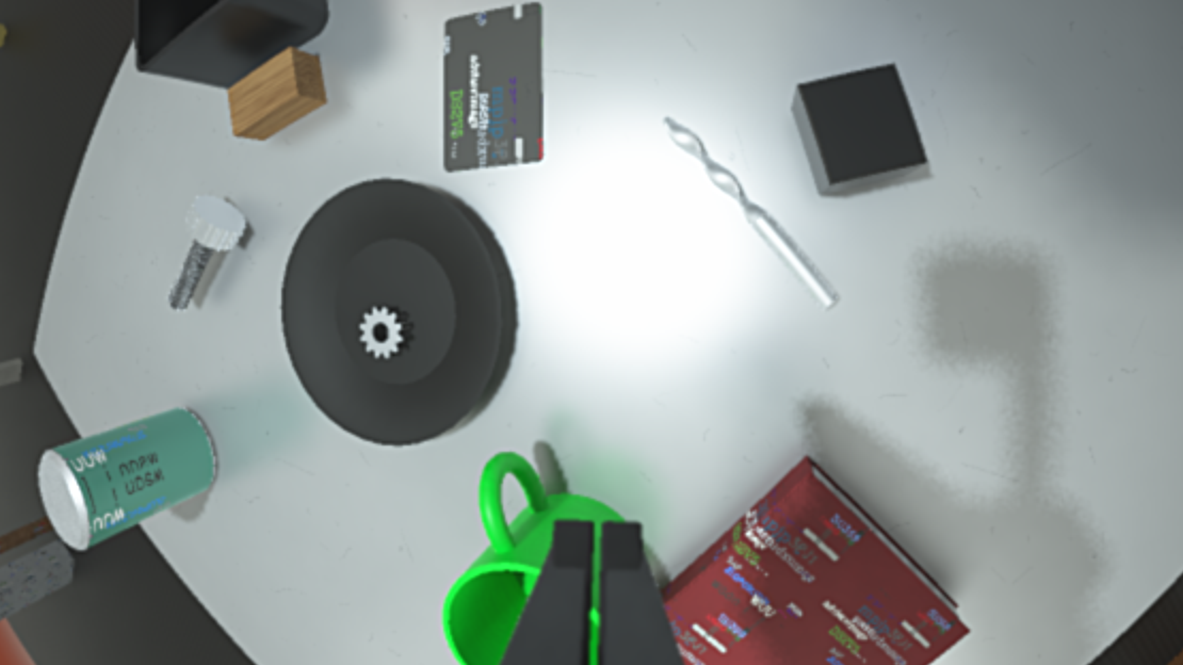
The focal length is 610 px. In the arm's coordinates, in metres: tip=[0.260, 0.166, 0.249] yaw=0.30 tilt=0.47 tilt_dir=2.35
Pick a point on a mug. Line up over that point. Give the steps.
Mug: pixel (506, 591)
Spot straight below the gripper: (701, 352)
Offset right in the picture ≈ -0.092 m
Offset up in the picture ≈ -0.132 m
Picture right, in the arm's axes = (cos(yaw), sin(yaw)) = (cos(0.30), sin(0.30)) = (0.955, 0.296)
Picture up, in the arm's axes = (-sin(yaw), cos(yaw)) = (-0.296, 0.955)
Move = offset right · picture right + offset up · picture up = -0.092 · (0.955, 0.296) + (-0.132) · (-0.296, 0.955) = (-0.049, -0.153) m
New position = tip + move = (0.260, 0.166) + (-0.049, -0.153) = (0.211, 0.013) m
Length of the move = √((-0.049)² + (-0.153)²) = 0.161 m
Lined up before moving (within 0.02 m)? 0.161 ≥ 0.02, so no
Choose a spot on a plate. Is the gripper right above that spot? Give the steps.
Plate: pixel (410, 273)
Spot straight below the gripper: (701, 352)
Offset right in the picture ≈ -0.150 m
Offset up in the picture ≈ 0.034 m
Picture right, in the arm's axes = (cos(yaw), sin(yaw)) = (cos(0.30), sin(0.30)) = (0.955, 0.296)
Picture up, in the arm's axes = (-sin(yaw), cos(yaw)) = (-0.296, 0.955)
Move = offset right · picture right + offset up · picture up = -0.150 · (0.955, 0.296) + 0.034 · (-0.296, 0.955) = (-0.153, -0.012) m
New position = tip + move = (0.260, 0.166) + (-0.153, -0.012) = (0.107, 0.154) m
Length of the move = √((-0.153)² + (-0.012)²) = 0.153 m
Lined up (within 0.02 m)? 0.153 ≥ 0.02, so no
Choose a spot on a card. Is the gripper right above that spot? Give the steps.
Card: pixel (493, 88)
Spot straight below the gripper: (701, 352)
Offset right in the picture ≈ -0.106 m
Offset up in the picture ≈ 0.128 m
Picture right, in the arm's axes = (cos(yaw), sin(yaw)) = (cos(0.30), sin(0.30)) = (0.955, 0.296)
Picture up, in the arm's axes = (-sin(yaw), cos(yaw)) = (-0.296, 0.955)
Move = offset right · picture right + offset up · picture up = -0.106 · (0.955, 0.296) + 0.128 · (-0.296, 0.955) = (-0.139, 0.091) m
New position = tip + move = (0.260, 0.166) + (-0.139, 0.091) = (0.121, 0.257) m
Length of the move = √((-0.139)² + 0.091²) = 0.166 m
Lined up (within 0.02 m)? 0.166 ≥ 0.02, so no
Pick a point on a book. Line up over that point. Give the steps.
Book: pixel (802, 623)
Spot straight below the gripper: (701, 352)
Offset right in the picture ≈ 0.062 m
Offset up in the picture ≈ -0.122 m
Picture right, in the arm's axes = (cos(yaw), sin(yaw)) = (cos(0.30), sin(0.30)) = (0.955, 0.296)
Picture up, in the arm's axes = (-sin(yaw), cos(yaw)) = (-0.296, 0.955)
Move = offset right · picture right + offset up · picture up = 0.062 · (0.955, 0.296) + (-0.122) · (-0.296, 0.955) = (0.095, -0.098) m
New position = tip + move = (0.260, 0.166) + (0.095, -0.098) = (0.355, 0.068) m
Length of the move = √(0.095² + (-0.098)²) = 0.136 m
Lined up before moving (within 0.02 m)? 0.136 ≥ 0.02, so no
